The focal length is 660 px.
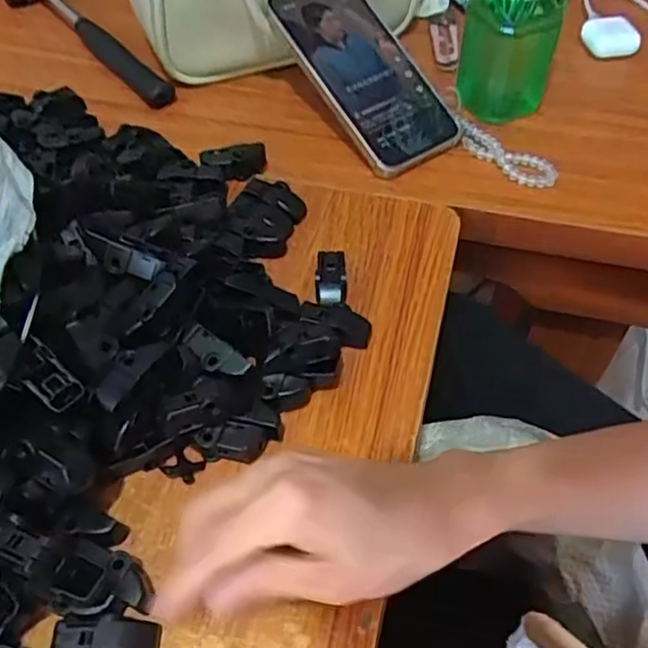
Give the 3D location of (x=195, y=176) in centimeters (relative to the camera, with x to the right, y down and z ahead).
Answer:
(-8.7, -10.0, 46.8)

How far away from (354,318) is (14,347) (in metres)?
0.18

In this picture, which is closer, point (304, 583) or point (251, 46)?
point (304, 583)

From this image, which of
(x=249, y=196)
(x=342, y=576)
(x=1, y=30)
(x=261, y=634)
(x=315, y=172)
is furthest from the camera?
(x=1, y=30)

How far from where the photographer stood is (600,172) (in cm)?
49.4

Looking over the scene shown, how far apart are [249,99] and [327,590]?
42.2 cm

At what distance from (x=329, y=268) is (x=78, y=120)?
237mm

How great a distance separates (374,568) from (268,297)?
0.586 ft

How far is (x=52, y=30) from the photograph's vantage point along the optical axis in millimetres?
622

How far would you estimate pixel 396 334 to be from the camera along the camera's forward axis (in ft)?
1.32

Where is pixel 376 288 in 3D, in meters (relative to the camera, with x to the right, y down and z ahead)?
(0.034, -0.022, 0.424)

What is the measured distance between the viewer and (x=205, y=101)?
0.55 metres

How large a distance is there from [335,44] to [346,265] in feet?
0.61

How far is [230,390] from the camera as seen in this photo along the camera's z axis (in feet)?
1.14

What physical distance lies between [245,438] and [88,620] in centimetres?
11.1

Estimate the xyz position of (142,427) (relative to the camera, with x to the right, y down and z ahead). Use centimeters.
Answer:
(-9.3, 5.4, 34.0)

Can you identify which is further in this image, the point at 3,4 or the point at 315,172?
the point at 3,4

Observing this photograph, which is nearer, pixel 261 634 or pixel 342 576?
pixel 342 576

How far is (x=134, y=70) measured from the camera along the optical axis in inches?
22.60

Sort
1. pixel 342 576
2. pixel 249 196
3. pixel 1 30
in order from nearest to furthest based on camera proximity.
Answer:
pixel 342 576 → pixel 249 196 → pixel 1 30

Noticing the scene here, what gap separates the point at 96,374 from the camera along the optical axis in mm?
337

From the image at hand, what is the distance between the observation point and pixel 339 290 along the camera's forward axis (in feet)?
1.36

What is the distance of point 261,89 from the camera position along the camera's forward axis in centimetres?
56.5
